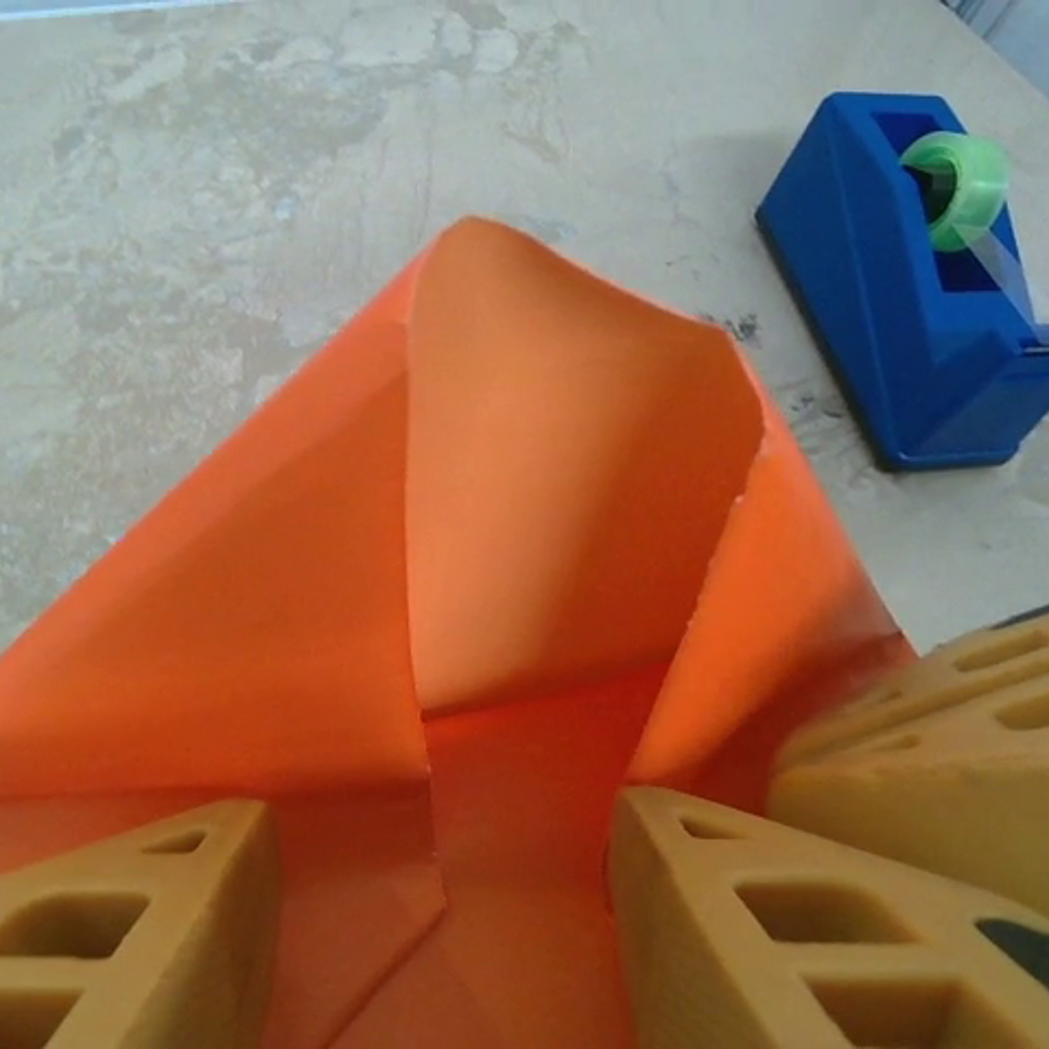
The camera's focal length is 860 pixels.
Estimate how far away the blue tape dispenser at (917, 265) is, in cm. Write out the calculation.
Real size ≈ 16.2 cm
Edge pixels: (825, 98), (1017, 446)
Size in pixels = √((1017 − 825)² + (446 − 98)²) = 397 px
Distance from the camera = focal length × real size / size in pixels = 860 × 16.2 / 397 = 35.1 cm
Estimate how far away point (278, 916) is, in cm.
9.4
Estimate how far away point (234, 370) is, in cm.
31.6
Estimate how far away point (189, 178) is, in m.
0.364
